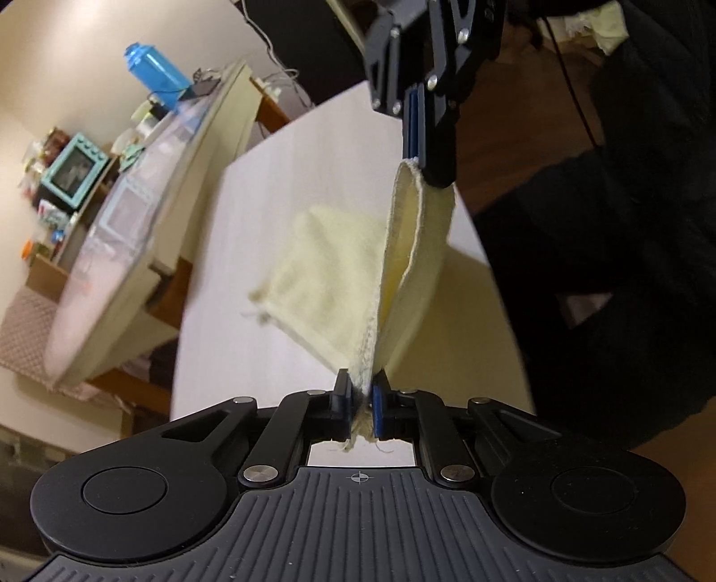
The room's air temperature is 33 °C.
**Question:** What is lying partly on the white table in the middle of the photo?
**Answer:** A pale yellow cloth is lying partly on the white table.

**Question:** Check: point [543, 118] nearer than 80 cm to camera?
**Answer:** Nope.

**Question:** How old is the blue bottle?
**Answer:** I can't tell the bottle's age from the photo.

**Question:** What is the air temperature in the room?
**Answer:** 33 °C

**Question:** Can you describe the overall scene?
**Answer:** Seen at a tilt, two black grippers hold a pale yellow cloth over a white table in an indoor room. On the left, another table and a shelf hold a blue bottle, a teal-framed object and assorted small items. Someone in dark clothing appears to be on the right.

